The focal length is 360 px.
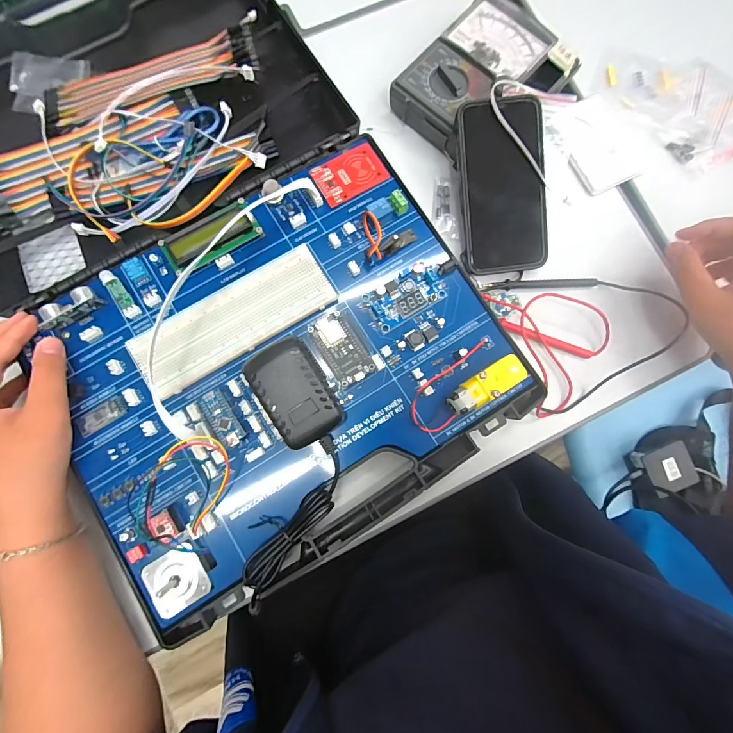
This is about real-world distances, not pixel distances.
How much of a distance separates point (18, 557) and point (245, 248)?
0.273 metres

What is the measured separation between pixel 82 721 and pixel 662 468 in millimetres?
739

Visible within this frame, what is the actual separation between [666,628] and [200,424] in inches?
11.64

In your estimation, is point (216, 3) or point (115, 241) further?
point (216, 3)

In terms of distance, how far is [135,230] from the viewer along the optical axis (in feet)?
1.071

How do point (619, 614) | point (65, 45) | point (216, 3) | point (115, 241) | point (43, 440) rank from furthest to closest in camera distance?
point (216, 3) → point (65, 45) → point (115, 241) → point (43, 440) → point (619, 614)

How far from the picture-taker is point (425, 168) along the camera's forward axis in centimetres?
36.8

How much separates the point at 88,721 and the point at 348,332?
32.9cm

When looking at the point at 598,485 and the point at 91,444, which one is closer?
the point at 91,444

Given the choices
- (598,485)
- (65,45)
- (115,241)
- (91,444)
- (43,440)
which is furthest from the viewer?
(598,485)

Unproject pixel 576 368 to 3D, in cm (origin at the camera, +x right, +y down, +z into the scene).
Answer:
(19.9, 0.2, 33.7)

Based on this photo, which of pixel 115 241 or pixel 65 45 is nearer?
pixel 115 241

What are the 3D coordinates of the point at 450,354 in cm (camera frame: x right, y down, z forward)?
(7.1, -1.0, 30.3)

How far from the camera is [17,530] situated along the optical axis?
0.243 m

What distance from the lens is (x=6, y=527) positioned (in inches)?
9.52

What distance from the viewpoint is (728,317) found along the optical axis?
10.87 inches

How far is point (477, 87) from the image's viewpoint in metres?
0.341

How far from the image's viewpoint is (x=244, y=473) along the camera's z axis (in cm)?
28.3

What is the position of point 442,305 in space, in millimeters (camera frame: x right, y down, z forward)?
(66, -53, 307)

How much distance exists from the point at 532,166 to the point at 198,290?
319mm

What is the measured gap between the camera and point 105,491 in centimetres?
27.6

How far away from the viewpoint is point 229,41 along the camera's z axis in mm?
341

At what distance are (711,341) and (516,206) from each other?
19.7 cm
